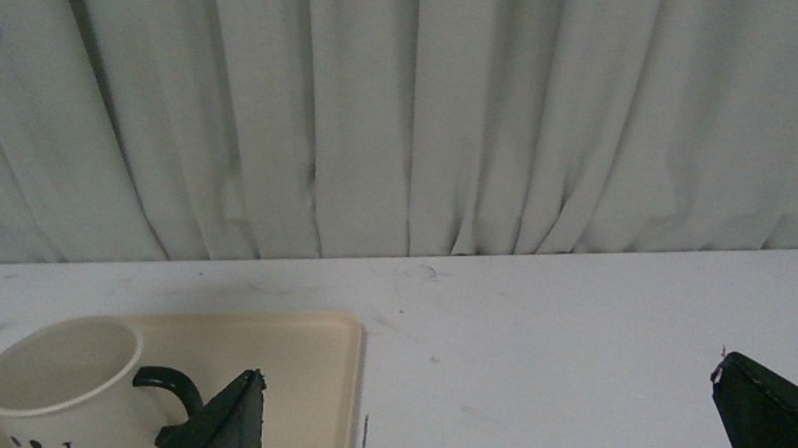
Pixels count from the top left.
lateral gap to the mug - Left 21.0 cm
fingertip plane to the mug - 17.0 cm
